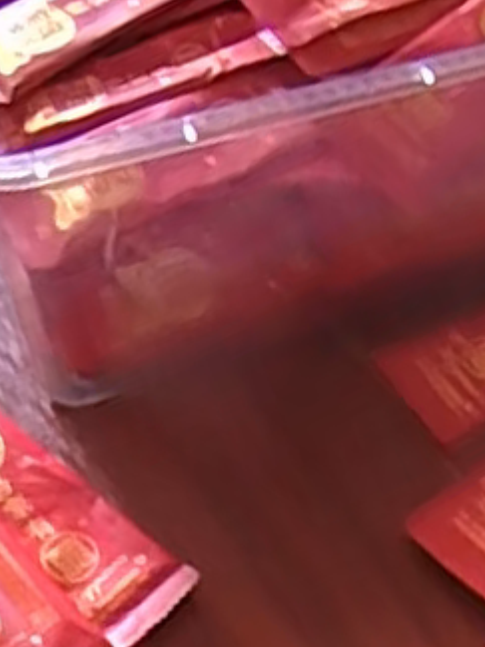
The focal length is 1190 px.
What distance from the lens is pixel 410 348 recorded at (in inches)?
18.34

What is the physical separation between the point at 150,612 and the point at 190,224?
0.14 metres

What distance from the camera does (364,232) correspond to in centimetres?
45.2

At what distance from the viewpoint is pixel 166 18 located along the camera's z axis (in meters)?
0.48

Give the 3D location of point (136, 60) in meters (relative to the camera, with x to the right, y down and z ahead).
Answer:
(-0.041, -0.101, 0.463)

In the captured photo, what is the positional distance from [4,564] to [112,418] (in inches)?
3.15

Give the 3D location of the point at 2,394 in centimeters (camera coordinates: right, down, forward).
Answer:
(-9.2, 2.7, 45.8)

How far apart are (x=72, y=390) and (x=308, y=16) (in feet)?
0.56

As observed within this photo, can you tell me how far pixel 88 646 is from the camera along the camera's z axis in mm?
367

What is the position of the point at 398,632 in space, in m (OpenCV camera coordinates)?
(0.053, 0.104, 0.397)

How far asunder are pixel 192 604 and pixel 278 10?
0.23 m

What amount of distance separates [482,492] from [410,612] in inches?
2.02

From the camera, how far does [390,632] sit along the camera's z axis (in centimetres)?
39.7

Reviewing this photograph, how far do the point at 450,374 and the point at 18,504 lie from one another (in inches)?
6.74

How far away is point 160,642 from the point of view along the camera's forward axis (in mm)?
392

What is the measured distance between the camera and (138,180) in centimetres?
41.8

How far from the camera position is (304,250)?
0.45 metres

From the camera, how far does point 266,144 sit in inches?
17.21
